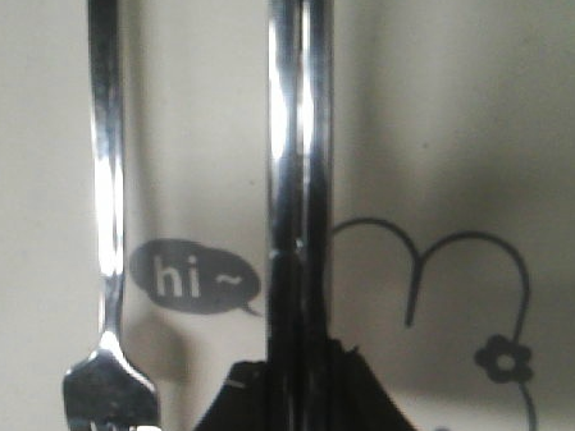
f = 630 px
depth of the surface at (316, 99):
11 centimetres
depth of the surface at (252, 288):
15 centimetres
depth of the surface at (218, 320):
15 centimetres
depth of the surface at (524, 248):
13 centimetres
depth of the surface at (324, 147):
12 centimetres
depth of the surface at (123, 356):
14 centimetres
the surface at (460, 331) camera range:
14 centimetres
